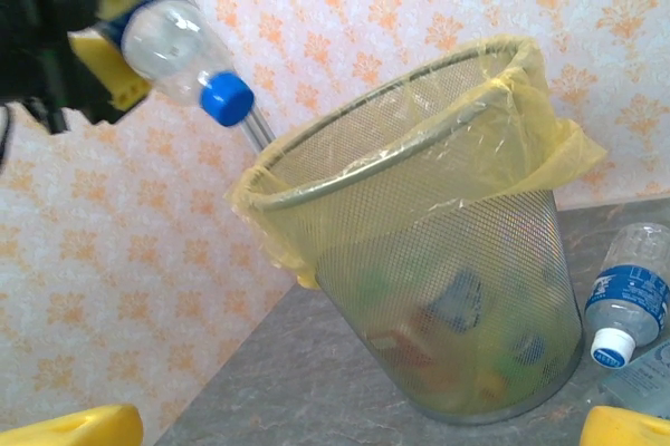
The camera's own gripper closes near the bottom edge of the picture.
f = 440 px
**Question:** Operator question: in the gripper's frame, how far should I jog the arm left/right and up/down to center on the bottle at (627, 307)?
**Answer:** To center the bottle at (627, 307) on the tool axis, the gripper moves 22.9 centimeters to the right and 12.5 centimeters down.

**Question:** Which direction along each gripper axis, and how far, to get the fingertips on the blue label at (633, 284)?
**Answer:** The TCP reaches the blue label at (633, 284) after a tool-frame translation of 24.0 centimeters to the right, 11.2 centimeters down and 26.8 centimeters forward.

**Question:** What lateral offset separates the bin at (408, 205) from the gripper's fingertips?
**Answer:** 2.9 centimeters to the right to line up with the bin.

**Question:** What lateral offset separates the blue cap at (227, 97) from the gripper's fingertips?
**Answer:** 7.9 centimeters to the left to line up with the blue cap at (227, 97).

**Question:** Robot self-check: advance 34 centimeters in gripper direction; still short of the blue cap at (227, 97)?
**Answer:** No.

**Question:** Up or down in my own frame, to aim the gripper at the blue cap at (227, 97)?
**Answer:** To aim directly at the blue cap at (227, 97), the end effector must shift, in its own frame, up.

